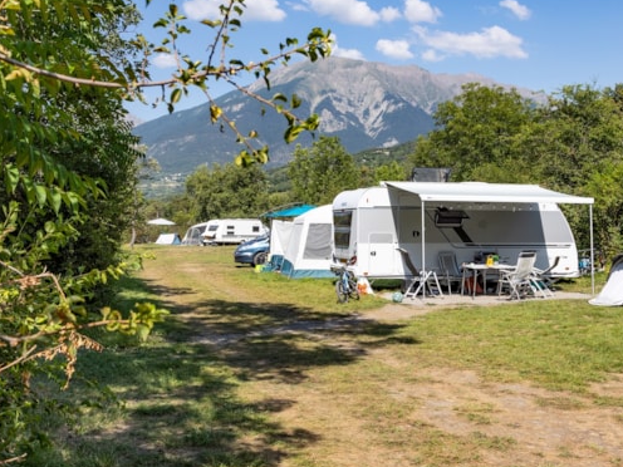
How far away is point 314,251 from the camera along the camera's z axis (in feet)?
57.6

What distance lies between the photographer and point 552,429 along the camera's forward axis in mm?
4696

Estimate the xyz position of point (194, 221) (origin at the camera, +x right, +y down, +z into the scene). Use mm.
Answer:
(-10275, -1042, 55158)

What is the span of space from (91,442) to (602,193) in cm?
1509

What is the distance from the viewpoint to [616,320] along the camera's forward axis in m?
9.21

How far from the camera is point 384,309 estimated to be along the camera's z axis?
11.7 m

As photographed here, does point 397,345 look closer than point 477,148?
Yes

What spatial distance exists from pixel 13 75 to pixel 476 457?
383cm

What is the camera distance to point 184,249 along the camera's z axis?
3669 centimetres

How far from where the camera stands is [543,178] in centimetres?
2474

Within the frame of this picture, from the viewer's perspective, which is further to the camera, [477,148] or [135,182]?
[477,148]

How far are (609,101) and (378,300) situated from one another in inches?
1048

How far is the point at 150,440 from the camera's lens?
4.48 m

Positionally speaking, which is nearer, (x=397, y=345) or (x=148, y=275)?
(x=397, y=345)

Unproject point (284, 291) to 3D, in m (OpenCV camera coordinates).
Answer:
(-0.63, 1.38, 14.80)

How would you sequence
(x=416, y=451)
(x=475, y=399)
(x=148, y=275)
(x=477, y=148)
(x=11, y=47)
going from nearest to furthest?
(x=11, y=47) < (x=416, y=451) < (x=475, y=399) < (x=148, y=275) < (x=477, y=148)

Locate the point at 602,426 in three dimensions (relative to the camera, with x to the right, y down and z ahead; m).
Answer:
(2.25, 1.49, 4.74)

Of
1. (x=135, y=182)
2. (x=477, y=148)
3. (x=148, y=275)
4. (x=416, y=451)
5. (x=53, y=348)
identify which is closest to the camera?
(x=53, y=348)

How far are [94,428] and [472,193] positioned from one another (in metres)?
10.4

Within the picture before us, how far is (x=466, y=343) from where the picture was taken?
8.20 meters

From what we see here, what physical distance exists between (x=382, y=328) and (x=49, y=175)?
8175 millimetres

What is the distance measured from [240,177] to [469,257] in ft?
124

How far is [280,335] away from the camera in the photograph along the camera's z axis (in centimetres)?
912
